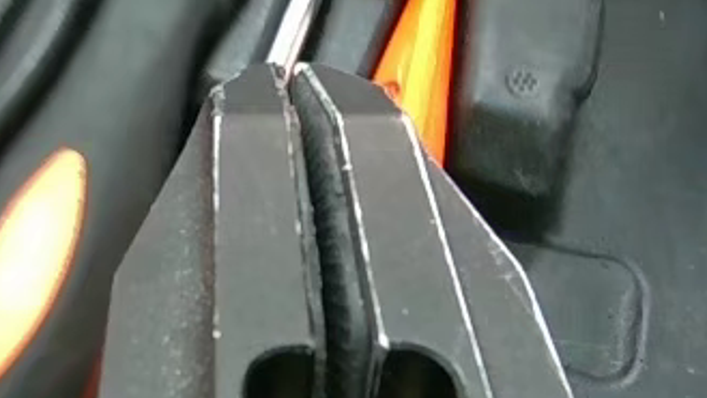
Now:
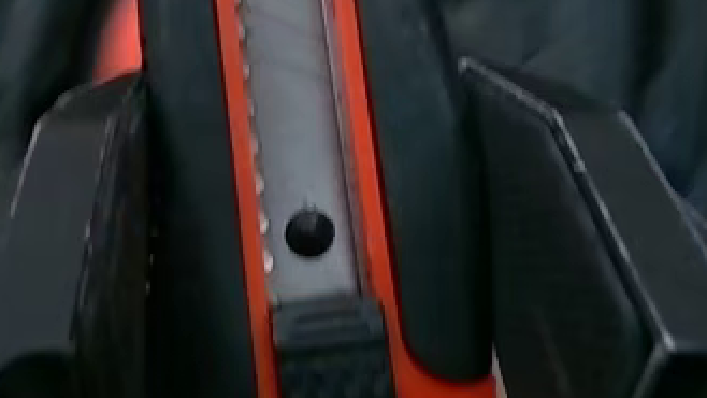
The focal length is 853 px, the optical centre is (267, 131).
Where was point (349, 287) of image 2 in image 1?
moved
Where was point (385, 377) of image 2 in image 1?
moved
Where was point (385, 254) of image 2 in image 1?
moved
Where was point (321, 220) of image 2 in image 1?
moved
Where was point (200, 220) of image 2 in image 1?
moved
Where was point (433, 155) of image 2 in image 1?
moved
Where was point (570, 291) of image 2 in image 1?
on the gripper
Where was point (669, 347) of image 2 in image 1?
on the gripper
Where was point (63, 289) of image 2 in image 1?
on the gripper
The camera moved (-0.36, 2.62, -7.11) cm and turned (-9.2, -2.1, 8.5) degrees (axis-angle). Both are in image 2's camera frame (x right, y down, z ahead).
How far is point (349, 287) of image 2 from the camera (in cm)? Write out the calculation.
In image 1: it moved, so can't triangulate
Depth by eye ~ 7.8 cm
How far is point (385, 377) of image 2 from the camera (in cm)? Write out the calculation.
In image 1: it moved, so can't triangulate
Depth by eye ~ 7.3 cm
